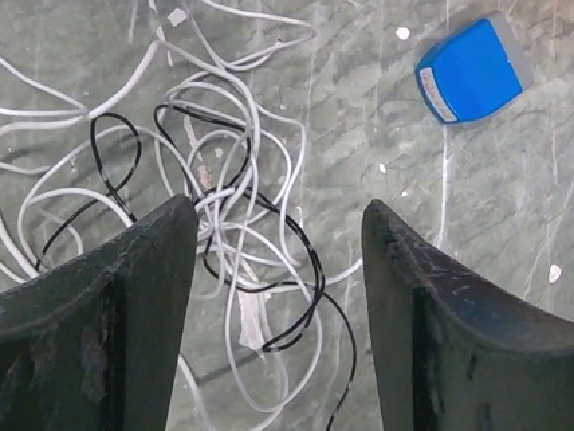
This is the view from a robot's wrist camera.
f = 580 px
If the image were rotated by two quarter turns, would the small blue block at <475, 71> sit on the left or right?
Left.
Judging by the camera image, is 'the gripper is not to the right of the small blue block at <475, 71>' true or false?
True.
